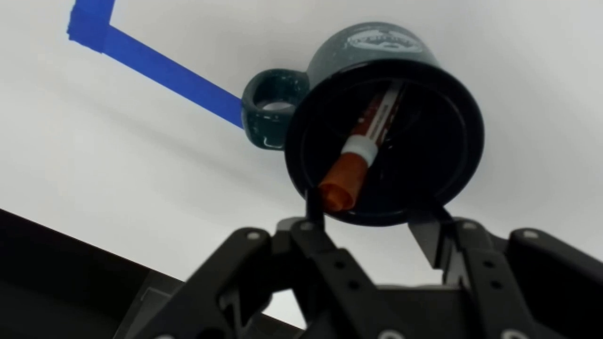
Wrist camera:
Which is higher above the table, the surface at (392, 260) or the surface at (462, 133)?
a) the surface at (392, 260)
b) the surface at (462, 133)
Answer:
b
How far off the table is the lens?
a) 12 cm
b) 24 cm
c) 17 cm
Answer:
b
